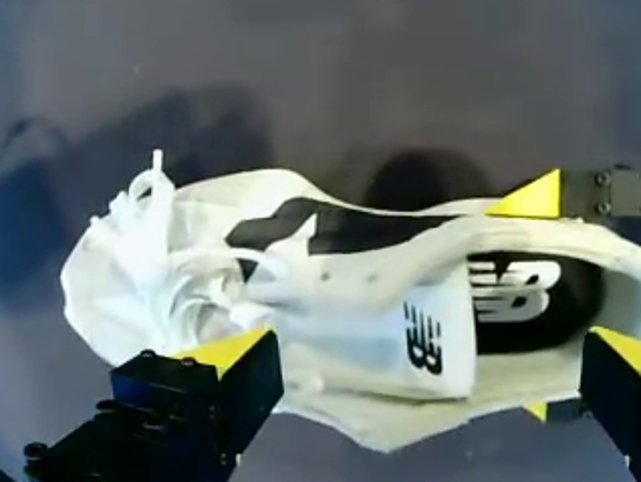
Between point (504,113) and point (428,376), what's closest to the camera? point (428,376)
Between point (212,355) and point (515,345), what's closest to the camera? point (212,355)
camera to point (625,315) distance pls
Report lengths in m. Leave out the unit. 0.143
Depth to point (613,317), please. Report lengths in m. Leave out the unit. 0.155
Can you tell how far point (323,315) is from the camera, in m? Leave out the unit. 0.137
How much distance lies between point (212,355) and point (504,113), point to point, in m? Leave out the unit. 0.194
